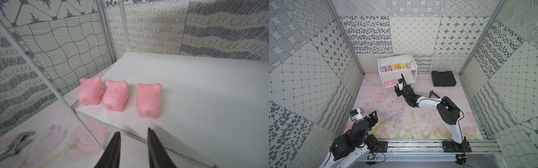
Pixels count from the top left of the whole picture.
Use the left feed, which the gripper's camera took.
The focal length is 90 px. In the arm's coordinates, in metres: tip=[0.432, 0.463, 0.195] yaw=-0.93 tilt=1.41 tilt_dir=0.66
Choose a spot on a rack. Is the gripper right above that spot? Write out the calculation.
Rack: pixel (203, 94)
Where the gripper would land: (134, 140)
Offset right in the picture ≈ 0.098 m
Offset up in the picture ≈ 0.051 m
Picture right, in the arm's axes = (cos(yaw), sin(yaw)) = (cos(-0.93), sin(-0.93)) = (0.598, -0.802)
Picture up, in the arm's axes = (-sin(yaw), cos(yaw)) = (0.802, 0.598)
Move = offset right · picture right + offset up · picture up = 0.098 · (0.598, -0.802) + 0.051 · (0.802, 0.598) = (0.100, -0.048) m
Goal = tip + move = (0.432, 0.463) + (0.100, -0.048) = (0.532, 0.415) m
Length of the move = √(0.100² + (-0.048)²) = 0.111 m
Lined up (within 0.02 m)? 0.111 ≥ 0.02, so no
